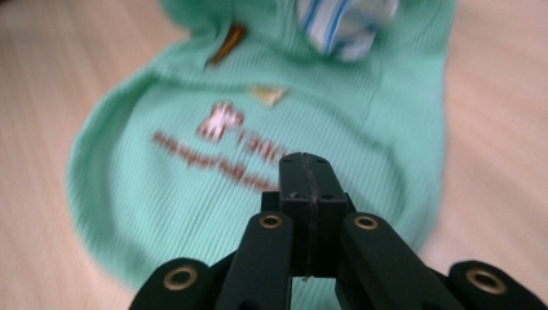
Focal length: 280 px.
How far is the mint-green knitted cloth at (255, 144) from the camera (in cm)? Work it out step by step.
Real span ≈ 19.4 cm
Opposite edges: (74, 144), (443, 144)
Apparent span = 443 − 74 = 369 px
Depth = focal length × real span ÷ apparent span = 280 × 19.4 ÷ 369 = 14.7 cm
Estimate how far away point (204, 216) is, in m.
0.131
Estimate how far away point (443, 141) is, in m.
0.134
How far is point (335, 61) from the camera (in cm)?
16.3
